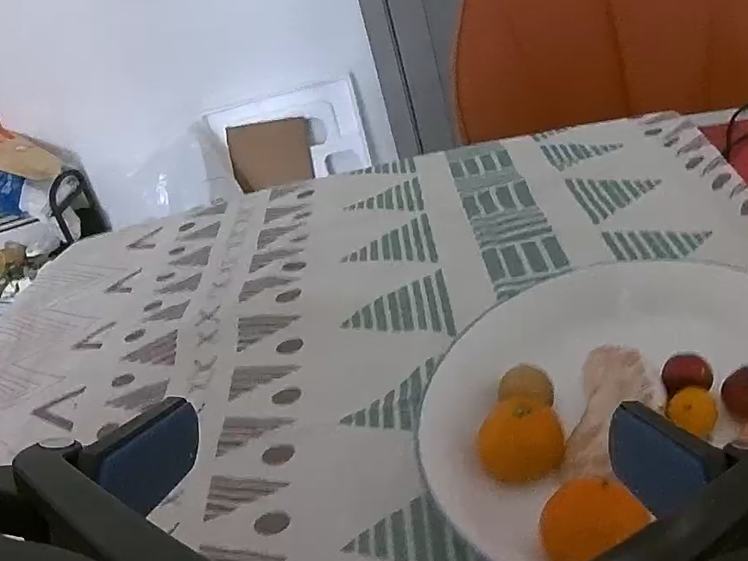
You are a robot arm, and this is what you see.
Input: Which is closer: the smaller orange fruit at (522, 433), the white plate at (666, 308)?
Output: the smaller orange fruit
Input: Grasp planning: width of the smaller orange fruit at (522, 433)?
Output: ~3.8 cm
